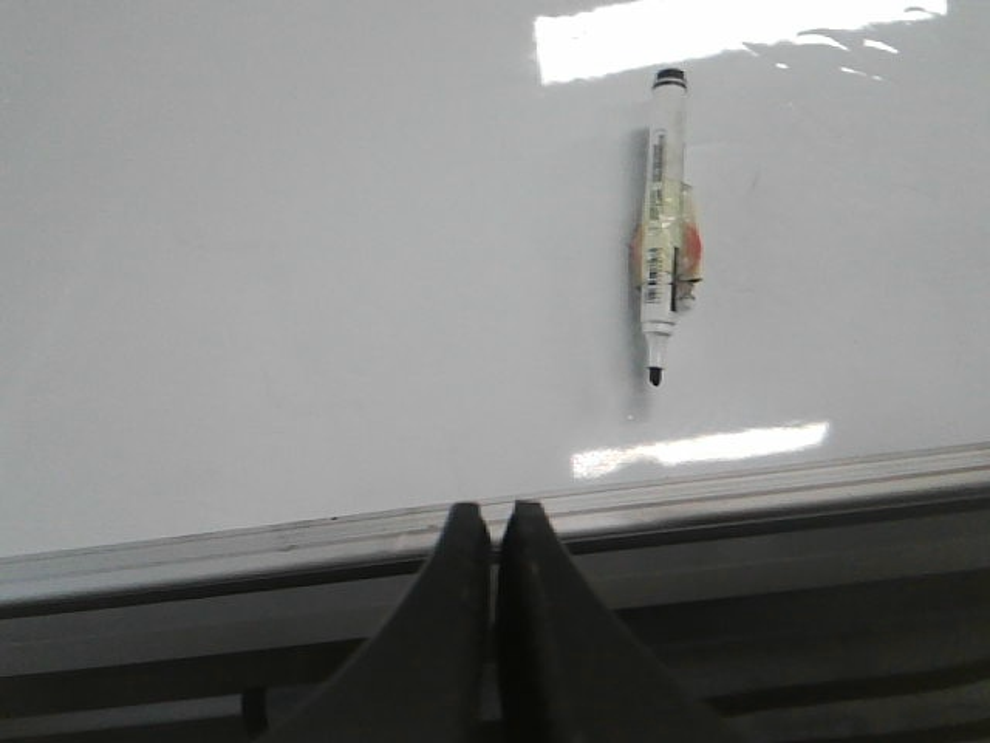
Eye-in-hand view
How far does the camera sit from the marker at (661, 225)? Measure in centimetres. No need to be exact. 32 cm or so.
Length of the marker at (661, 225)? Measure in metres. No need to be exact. It's 0.14 m long.
